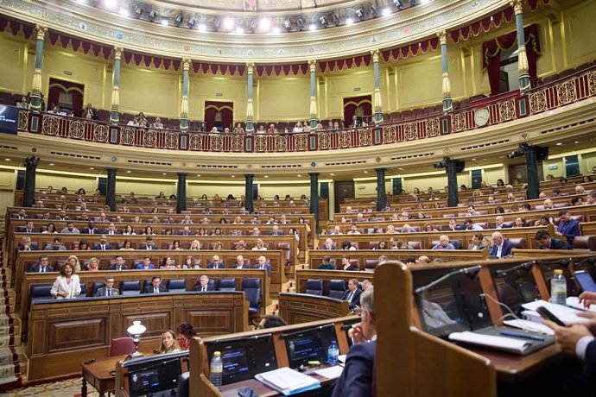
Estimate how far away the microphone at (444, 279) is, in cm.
156.6
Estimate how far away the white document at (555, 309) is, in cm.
166.0
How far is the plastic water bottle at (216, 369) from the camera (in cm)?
228.1
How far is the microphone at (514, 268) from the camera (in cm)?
200.2
